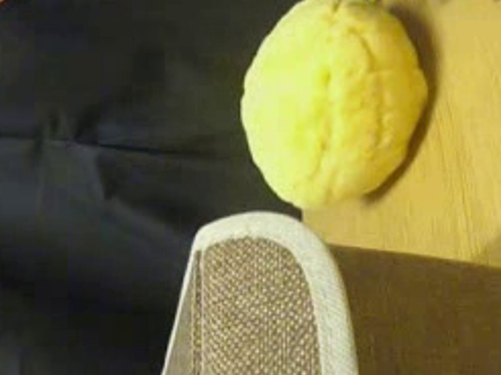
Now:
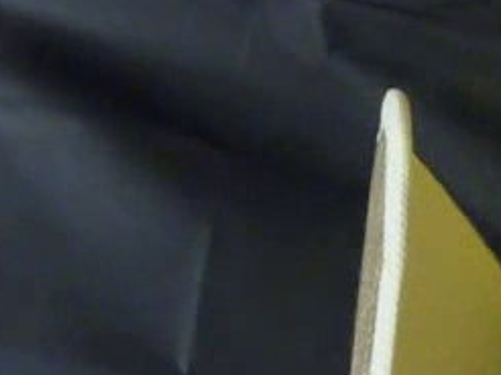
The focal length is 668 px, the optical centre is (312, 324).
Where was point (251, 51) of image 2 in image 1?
[38, 202]
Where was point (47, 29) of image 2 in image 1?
out of view
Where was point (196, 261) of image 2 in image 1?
out of view
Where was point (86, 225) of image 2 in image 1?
out of view
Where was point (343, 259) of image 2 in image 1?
out of view
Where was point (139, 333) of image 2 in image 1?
out of view
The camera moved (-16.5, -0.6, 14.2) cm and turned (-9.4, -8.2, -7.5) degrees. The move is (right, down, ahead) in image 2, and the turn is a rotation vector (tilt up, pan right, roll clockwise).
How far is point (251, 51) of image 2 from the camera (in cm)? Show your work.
In image 1: (38, 202)
Lens distortion: too large to triangulate
Depth ≈ 82.4 cm
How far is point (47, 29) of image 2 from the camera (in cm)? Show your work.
In image 1: out of view, so can't triangulate
Depth ≈ 82.7 cm
